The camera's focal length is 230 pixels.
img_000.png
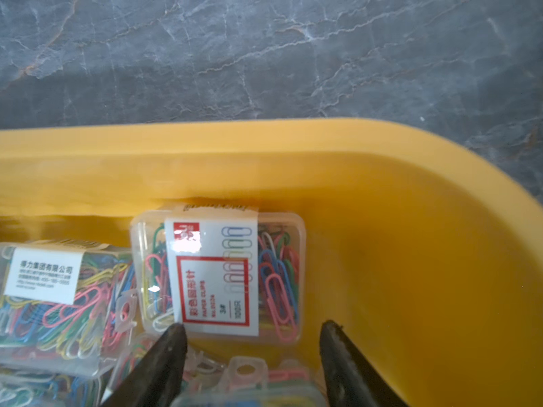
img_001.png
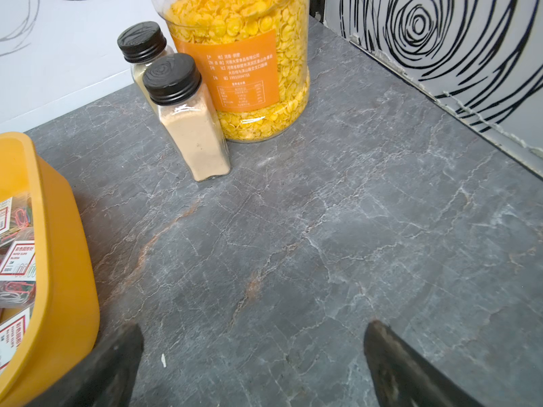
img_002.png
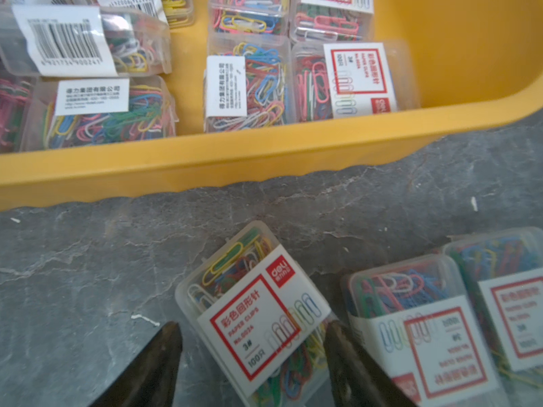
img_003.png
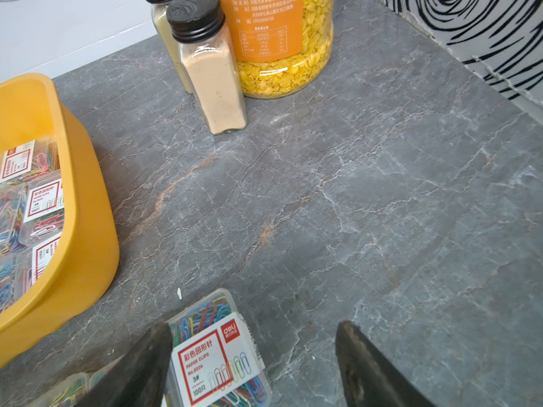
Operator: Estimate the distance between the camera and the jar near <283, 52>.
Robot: I'd estimate 21.5 centimeters.
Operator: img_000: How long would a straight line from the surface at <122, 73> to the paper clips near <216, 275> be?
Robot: I'd say 13.4 centimeters.
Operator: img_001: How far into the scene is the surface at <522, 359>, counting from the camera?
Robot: The camera is 15.5 centimeters from the surface at <522, 359>.
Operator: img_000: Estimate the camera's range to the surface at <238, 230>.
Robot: It's 9.6 centimeters away.
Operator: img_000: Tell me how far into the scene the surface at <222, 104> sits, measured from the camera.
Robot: Estimated at 13.3 centimeters.
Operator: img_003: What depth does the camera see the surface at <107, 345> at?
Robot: Maybe 17.0 centimeters.
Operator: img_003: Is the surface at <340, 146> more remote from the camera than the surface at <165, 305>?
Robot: yes
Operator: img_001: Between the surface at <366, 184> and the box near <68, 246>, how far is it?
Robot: About 26.6 centimeters.
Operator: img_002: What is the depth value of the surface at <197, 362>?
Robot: The surface at <197, 362> sits about 11.3 centimeters away.
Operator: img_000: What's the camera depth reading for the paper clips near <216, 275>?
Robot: Around 9.5 centimeters.
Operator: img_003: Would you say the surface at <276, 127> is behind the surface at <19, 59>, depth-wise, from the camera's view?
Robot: no
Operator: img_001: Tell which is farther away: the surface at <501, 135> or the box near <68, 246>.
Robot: The surface at <501, 135> is more distant.
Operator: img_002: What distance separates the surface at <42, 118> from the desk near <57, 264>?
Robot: ~7.2 centimeters
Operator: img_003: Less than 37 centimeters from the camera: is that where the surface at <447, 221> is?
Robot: yes
